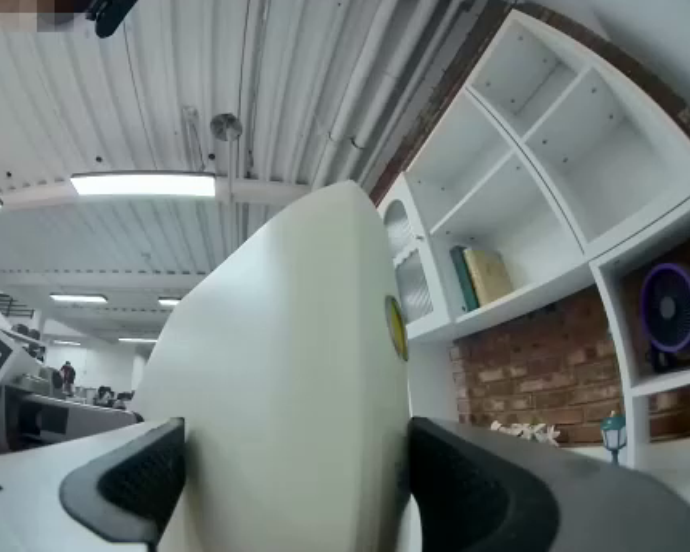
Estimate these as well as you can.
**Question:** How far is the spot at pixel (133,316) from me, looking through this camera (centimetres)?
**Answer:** 372cm.

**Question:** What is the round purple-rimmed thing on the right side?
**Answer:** A small fan

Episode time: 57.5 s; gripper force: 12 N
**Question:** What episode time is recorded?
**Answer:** 57.5 s

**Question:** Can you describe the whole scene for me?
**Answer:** A gripper with dark fingertips holds a large, smooth, off-white object in the middle of the view. To the right, white shelving stands against a brick wall with a few items on it. The background is a big indoor space with a corrugated ceiling, pipes and bright lights, and a person is visible far off on the left.

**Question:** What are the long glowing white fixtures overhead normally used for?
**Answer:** Lighting the room

